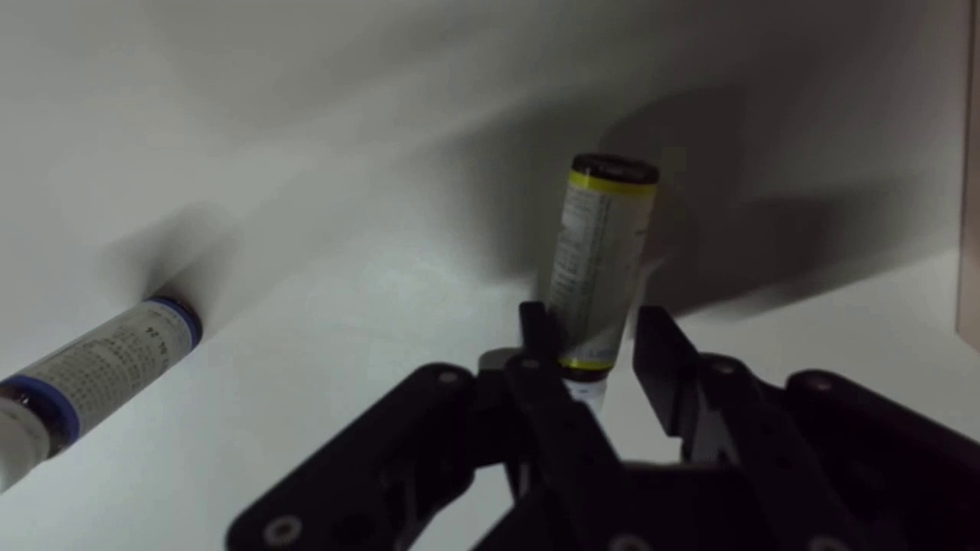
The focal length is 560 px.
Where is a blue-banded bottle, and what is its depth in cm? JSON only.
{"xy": [108, 363], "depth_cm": 16.1}
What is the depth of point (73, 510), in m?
0.238
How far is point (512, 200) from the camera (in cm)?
17.3
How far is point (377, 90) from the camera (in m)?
0.165
